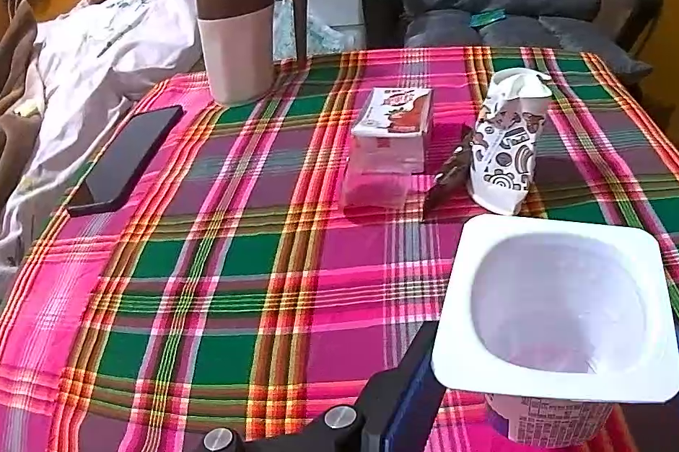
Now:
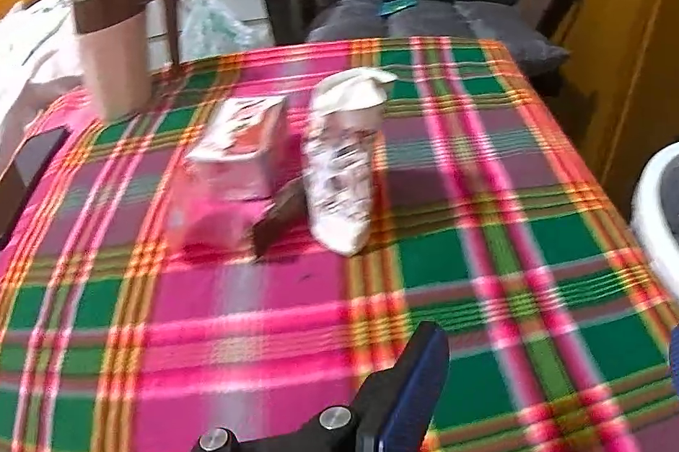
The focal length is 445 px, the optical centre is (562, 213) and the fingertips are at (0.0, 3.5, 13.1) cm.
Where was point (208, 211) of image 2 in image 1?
[365, 180]
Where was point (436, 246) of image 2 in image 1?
[580, 214]
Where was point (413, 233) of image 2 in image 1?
[556, 204]
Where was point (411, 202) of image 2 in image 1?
[548, 181]
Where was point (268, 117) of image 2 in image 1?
[422, 104]
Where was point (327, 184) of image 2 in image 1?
[494, 158]
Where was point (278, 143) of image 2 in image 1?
[430, 128]
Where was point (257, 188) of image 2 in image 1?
[416, 163]
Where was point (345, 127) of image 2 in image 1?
[519, 112]
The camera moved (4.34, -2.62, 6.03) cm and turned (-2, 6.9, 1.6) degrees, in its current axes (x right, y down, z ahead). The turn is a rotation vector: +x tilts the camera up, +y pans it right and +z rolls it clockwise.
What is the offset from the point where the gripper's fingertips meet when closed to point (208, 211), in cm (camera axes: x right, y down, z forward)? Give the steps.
Same point in image 1: (365, 180)
Lens distortion: too large to triangulate
Depth by eye ≈ 20.6 cm
Right of the camera ≈ -21.4 cm
Down from the camera ≈ -0.1 cm
Offset = (right, down, depth) − fingertips = (-21.4, -0.1, 20.6) − (0.0, 3.5, 13.1) = (-21.4, -3.6, 7.5) cm
Between the fingers? no
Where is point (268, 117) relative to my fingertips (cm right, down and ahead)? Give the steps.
Same point in image 1: (422, 104)
Lens distortion: too large to triangulate
Depth by eye ≈ 23.2 cm
Right of the camera ≈ -18.7 cm
Down from the camera ≈ -6.0 cm
Offset = (right, down, depth) − fingertips = (-18.7, -6.0, 23.2) − (0.0, 3.5, 13.1) = (-18.7, -9.5, 10.1) cm
Between the fingers? no
